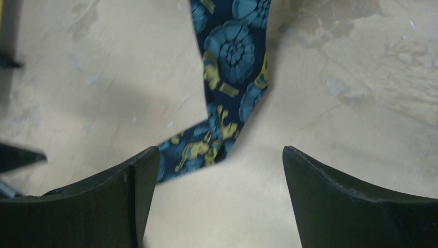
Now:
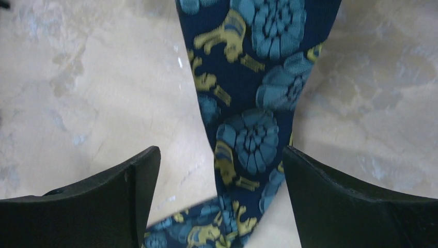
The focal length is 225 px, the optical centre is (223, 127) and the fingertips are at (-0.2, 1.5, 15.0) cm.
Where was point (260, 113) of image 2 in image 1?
[238, 26]
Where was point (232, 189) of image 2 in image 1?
[217, 94]
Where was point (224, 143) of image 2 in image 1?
[211, 53]
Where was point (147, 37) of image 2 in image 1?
out of view
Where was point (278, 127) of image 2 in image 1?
[253, 46]
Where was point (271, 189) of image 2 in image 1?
[249, 100]
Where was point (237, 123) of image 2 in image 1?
[220, 35]
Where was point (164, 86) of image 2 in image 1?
[166, 27]
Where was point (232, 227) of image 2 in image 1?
[217, 135]
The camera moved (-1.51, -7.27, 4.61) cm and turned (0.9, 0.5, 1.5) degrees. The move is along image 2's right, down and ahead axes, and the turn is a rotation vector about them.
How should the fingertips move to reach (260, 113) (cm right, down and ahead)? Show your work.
Match in image 1: (238, 26)
Lens distortion: small
Without the rotation = (238, 26) rotated by (-0.9, -0.5, -1.5) degrees = (233, 30)
Shift in y = 30 - 113 = -83 px
Pixels from centre = 30 - 127 = -97 px
Depth = (focal length * move down - pixels from centre * move ahead) / shift = (225 * (-7.27) - (-97) * 4.61) / (-83) = (-1635.75 - (-447.17)) / (-83) = -1188.58 / (-83) = 14.3 cm
Right of the camera = (x - centre x) * depth / focal length = (260 - 223) * 14.3 / 225 = 2.4 cm
Down from the camera = (y - centre y) * depth / focal length = (113 - 127) * 14.3 / 225 = -0.9 cm
Offset = (right, down, depth) - fingertips = (2.4, -0.9, 14.3) - (-0.2, 1.5, 15.0) = (2.6, -2.4, -0.7) cm
Between the fingers? no
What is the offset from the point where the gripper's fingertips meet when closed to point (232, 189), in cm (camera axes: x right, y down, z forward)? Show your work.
Match in image 1: (217, 94)
Lens distortion: small
Without the rotation = (217, 94) rotated by (-0.9, -0.5, -1.5) degrees = (214, 98)
Shift in y = 98 - 189 = -91 px
Pixels from centre = 98 - 127 = -29 px
Depth = (focal length * move down - pixels from centre * move ahead) / shift = (225 * (-7.27) - (-29) * 4.61) / (-91) = (-1635.75 - (-133.69)) / (-91) = -1502.06 / (-91) = 16.5 cm
Right of the camera = (x - centre x) * depth / focal length = (232 - 223) * 16.5 / 225 = 0.7 cm
Down from the camera = (y - centre y) * depth / focal length = (189 - 127) * 16.5 / 225 = 4.5 cm
Offset = (right, down, depth) - fingertips = (0.7, 4.5, 16.5) - (-0.2, 1.5, 15.0) = (0.9, 3.0, 1.5) cm
Between the fingers? no
